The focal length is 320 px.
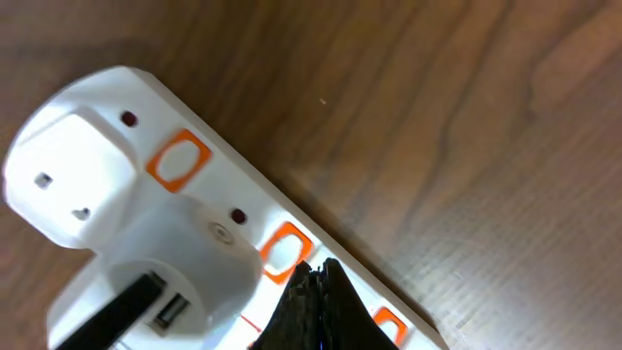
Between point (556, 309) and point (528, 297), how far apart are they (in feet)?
0.05

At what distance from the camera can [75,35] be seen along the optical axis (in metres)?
0.14

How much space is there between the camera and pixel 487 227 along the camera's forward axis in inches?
5.59

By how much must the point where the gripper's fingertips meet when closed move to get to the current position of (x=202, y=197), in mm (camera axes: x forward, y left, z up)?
(24, 40, 26)

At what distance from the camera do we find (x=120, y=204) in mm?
117

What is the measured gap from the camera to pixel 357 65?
0.13m

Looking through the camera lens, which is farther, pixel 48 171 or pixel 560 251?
pixel 560 251

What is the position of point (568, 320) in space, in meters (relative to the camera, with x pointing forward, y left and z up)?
(0.148, -0.123, -0.069)

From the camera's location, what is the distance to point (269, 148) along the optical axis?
14.1cm

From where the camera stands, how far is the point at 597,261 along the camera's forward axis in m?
0.14

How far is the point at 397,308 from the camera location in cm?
13.2

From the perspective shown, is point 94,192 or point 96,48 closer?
point 94,192

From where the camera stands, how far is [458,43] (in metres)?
0.13

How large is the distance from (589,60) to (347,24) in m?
0.10

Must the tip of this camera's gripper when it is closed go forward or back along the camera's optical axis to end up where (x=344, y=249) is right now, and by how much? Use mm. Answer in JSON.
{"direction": "forward", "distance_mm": 52}

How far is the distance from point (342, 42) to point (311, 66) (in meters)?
0.02

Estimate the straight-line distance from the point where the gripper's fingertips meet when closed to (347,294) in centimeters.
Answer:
2.5

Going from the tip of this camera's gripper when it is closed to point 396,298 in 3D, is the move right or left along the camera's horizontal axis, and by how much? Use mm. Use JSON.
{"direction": "right", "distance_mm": 40}

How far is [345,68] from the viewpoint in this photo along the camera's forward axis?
133 mm

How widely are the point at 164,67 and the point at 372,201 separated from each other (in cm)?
10.9

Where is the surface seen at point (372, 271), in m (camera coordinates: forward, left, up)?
(0.148, -0.031, -0.046)

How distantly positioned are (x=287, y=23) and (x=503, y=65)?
9.2 centimetres

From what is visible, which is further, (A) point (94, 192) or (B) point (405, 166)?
(B) point (405, 166)

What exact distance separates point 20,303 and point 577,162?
27.4cm

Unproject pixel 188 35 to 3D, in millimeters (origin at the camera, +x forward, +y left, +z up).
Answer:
(134, 51, 59)
